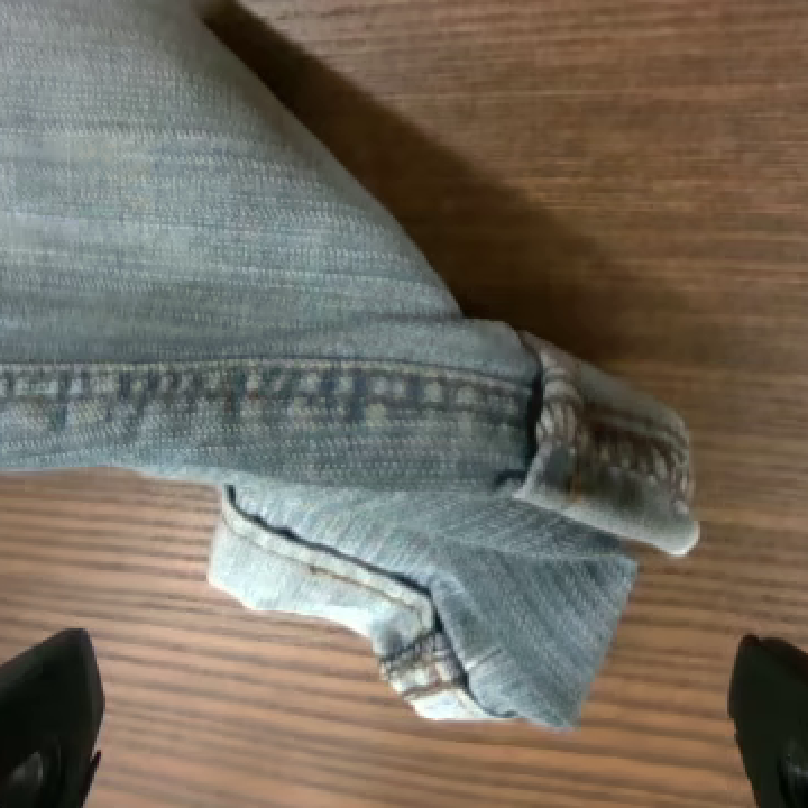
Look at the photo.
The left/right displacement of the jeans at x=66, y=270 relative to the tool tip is 2 in to the left.
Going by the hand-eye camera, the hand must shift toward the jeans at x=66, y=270 up.
